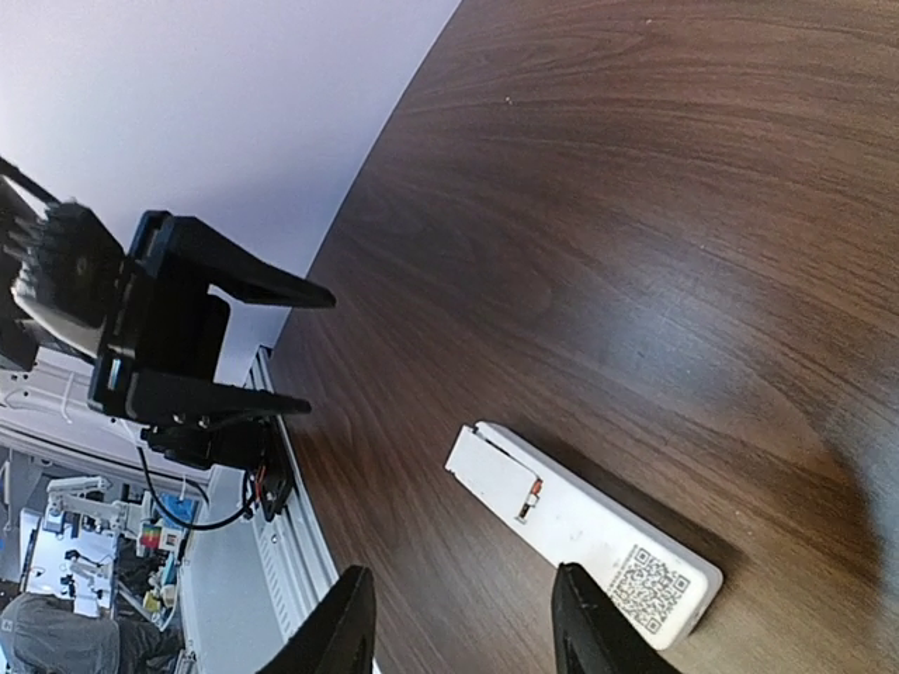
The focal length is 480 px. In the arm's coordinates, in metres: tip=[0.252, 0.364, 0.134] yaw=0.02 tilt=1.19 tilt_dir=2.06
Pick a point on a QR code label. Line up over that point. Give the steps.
QR code label: pixel (648, 590)
Spot straight below the gripper: (668, 576)
Gap right in the image ≈ -0.009 m
Gap up in the image ≈ -0.005 m
Image right, in the arm's axes = (cos(yaw), sin(yaw)) = (cos(0.02), sin(0.02)) = (1.000, 0.020)
Image up, in the arm's axes = (-sin(yaw), cos(yaw)) = (-0.020, 1.000)
Move = gap right · image right + gap up · image up = -0.009 · (1.000, 0.020) + (-0.005) · (-0.020, 1.000) = (-0.009, -0.005) m
Target = tip + move = (0.252, 0.364) + (-0.009, -0.005) = (0.243, 0.359) m
Length of the move = √((-0.009)² + (-0.005)²) = 0.010 m
Lined up to begin with (within 0.02 m)? 0.010 < 0.02, so yes
